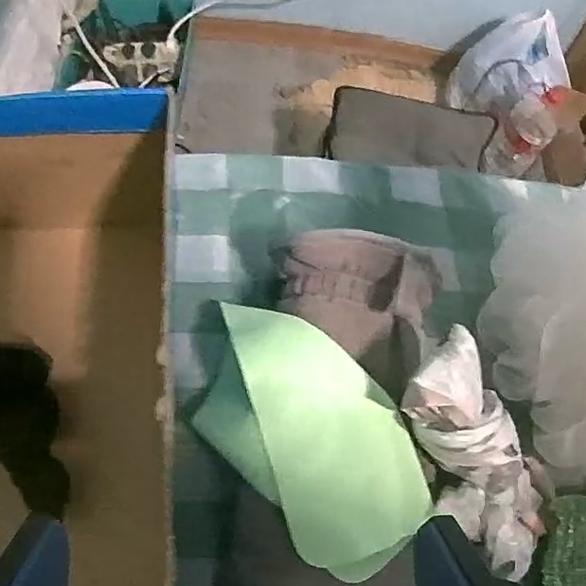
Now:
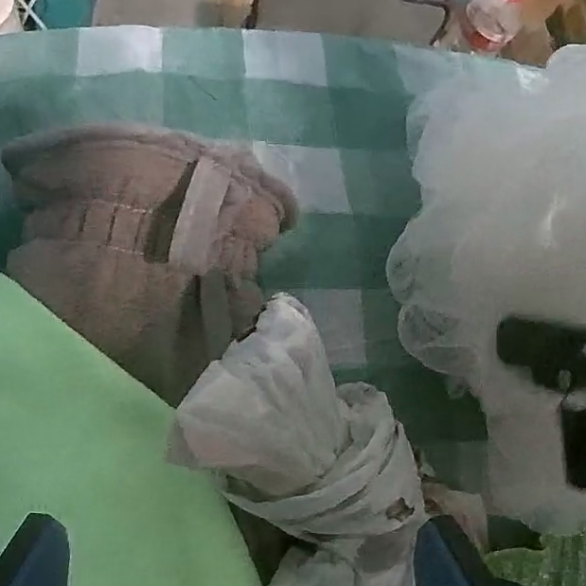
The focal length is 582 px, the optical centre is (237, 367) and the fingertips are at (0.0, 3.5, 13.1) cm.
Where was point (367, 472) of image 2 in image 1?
[495, 425]
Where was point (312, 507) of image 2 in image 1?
[470, 439]
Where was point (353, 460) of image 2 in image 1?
[489, 417]
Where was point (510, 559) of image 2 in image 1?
[571, 502]
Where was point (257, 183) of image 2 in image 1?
[428, 268]
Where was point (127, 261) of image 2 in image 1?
[361, 310]
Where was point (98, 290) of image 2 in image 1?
[347, 325]
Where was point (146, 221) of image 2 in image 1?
[371, 288]
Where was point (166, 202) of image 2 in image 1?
[383, 277]
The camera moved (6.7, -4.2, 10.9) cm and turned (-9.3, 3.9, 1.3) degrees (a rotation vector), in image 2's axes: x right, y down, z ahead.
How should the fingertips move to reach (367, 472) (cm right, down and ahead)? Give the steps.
Same point in image 1: (495, 425)
Lens distortion: large, but it has little effect on this depth
With the camera's turn undone = (495, 425) rotated by (9.3, -3.9, -1.3) degrees = (449, 325)
Disparity in y = 325 − 472 = -147 px
Pixels from centre = 325 − 367 = -42 px
Depth = (focal length × move down − pixels from centre × move ahead) ÷ disparity = (582 × (-4.2) − (-42) × 10.9) ÷ (-147) = (-2444.4 − (-457.8)) ÷ (-147) = -1986.6 ÷ (-147) = 13.5 cm
Right of the camera = (x − centre x) × depth ÷ focal length = (367 − 237) × 13.5 ÷ 582 = 3.0 cm
Down from the camera = (y − centre y) × depth ÷ focal length = (472 − 367) × 13.5 ÷ 582 = 2.4 cm
Offset = (right, down, depth) − fingertips = (3.0, 2.4, 13.5) − (0.0, 3.5, 13.1) = (3.0, -1.1, 0.4) cm
Would the fingertips close on that exact spot? maybe
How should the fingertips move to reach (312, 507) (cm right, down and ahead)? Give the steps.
Same point in image 1: (470, 439)
Lens distortion: large, but it has little effect on this depth
With the camera's turn undone = (470, 439) rotated by (9.3, -3.9, -1.3) degrees = (424, 339)
Disparity in y = 339 − 507 = -168 px
Pixels from centre = 339 − 367 = -28 px
Depth = (focal length × move down − pixels from centre × move ahead) ÷ disparity = (582 × (-4.2) − (-28) × 10.9) ÷ (-168) = (-2444.4 − (-305.2)) ÷ (-168) = -2139.2 ÷ (-168) = 12.7 cm
Right of the camera = (x − centre x) × depth ÷ focal length = (312 − 237) × 12.7 ÷ 582 = 1.6 cm
Down from the camera = (y − centre y) × depth ÷ focal length = (507 − 367) × 12.7 ÷ 582 = 3.1 cm
Offset = (right, down, depth) − fingertips = (1.6, 3.1, 12.7) − (0.0, 3.5, 13.1) = (1.6, -0.4, -0.4) cm
Would the fingertips close on that exact spot? yes
